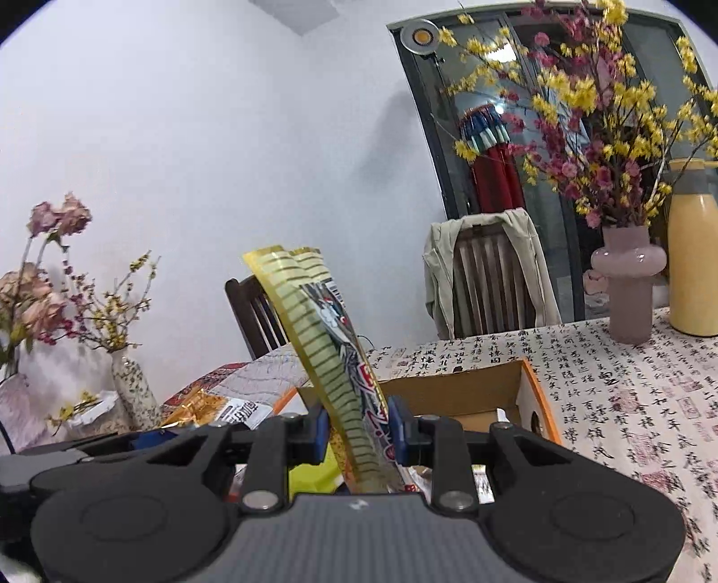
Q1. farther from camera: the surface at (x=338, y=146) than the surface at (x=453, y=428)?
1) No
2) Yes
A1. 2

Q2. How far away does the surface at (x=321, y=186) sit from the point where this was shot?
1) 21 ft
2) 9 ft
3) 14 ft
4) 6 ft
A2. 4

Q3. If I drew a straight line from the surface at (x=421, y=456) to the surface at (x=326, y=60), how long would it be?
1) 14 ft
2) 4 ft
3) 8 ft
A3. 3

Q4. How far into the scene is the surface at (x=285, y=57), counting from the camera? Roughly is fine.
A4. 5 ft

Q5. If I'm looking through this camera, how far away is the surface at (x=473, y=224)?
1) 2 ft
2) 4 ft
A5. 2

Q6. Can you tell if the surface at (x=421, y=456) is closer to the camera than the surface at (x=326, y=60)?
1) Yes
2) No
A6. 1

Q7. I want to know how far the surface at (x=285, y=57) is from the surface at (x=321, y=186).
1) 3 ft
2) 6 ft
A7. 1

